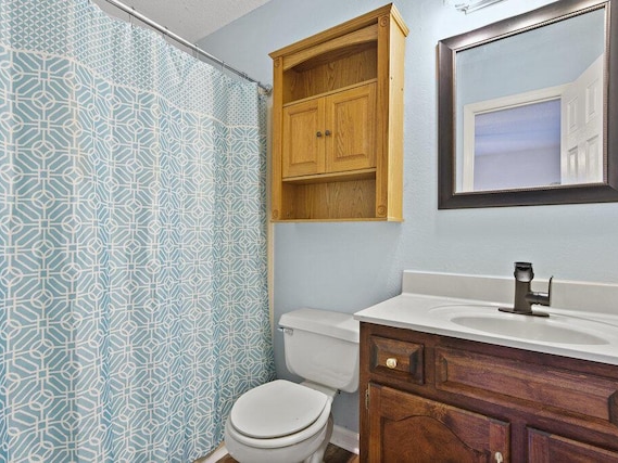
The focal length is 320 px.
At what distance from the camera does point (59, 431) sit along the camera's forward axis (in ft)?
3.57

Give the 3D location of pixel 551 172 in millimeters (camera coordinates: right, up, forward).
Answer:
(902, 219, 1186)

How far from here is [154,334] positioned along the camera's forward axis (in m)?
1.38

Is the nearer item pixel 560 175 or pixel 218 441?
pixel 560 175

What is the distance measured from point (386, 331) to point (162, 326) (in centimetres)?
97

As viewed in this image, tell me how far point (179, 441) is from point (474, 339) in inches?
54.4

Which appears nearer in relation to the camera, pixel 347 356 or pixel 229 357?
pixel 347 356

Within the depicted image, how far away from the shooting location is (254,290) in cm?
186

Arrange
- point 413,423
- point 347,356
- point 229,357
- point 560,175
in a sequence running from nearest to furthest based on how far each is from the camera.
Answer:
1. point 413,423
2. point 560,175
3. point 347,356
4. point 229,357

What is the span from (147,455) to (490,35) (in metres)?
2.25

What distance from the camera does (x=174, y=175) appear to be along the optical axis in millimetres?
1489

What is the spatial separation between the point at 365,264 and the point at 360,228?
0.19 m

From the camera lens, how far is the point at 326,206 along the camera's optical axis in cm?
176

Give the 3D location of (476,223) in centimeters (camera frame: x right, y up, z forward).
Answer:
(70, 3, 133)

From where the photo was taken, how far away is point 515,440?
2.75ft

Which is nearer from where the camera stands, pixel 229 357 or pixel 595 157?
pixel 595 157

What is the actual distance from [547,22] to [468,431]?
56.9 inches

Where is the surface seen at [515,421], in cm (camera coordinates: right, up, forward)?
(54, -50, 84)

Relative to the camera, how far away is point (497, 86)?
1.29 metres

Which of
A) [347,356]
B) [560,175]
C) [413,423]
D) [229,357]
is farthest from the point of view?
[229,357]

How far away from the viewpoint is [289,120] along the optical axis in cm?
169

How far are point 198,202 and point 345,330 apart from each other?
3.11 feet

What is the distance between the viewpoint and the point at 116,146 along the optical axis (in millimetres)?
1294
